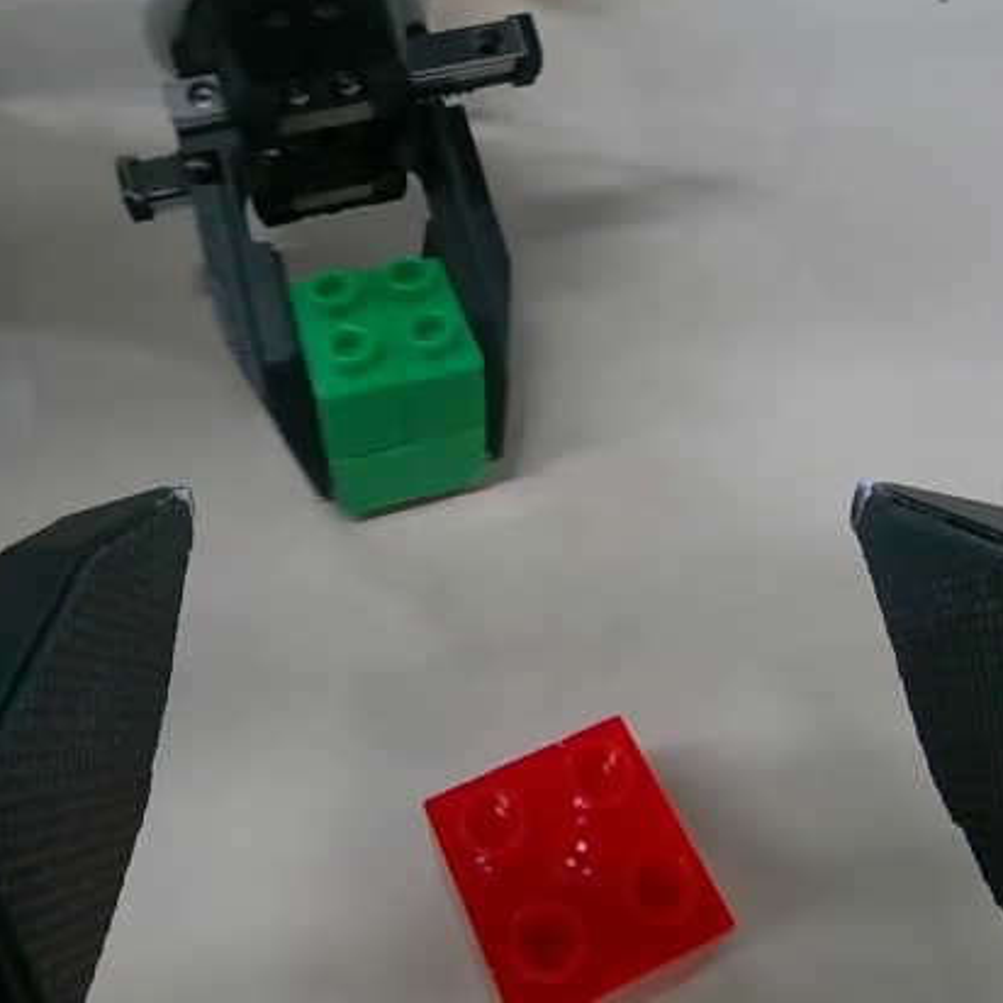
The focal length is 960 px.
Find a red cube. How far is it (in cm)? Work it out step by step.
Pixel: (587, 894)
Endpoints: (471, 926), (683, 832)
Span in the image = √((683 - 471)² + (926 - 832)²) = 232 px
Actual span ≈ 3.0 cm
Depth = focal length · actual span / span in the image = 960 · 3.0 / 232 = 12.4 cm
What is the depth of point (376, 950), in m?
0.145
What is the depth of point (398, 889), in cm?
15.1
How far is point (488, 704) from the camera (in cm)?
17.2
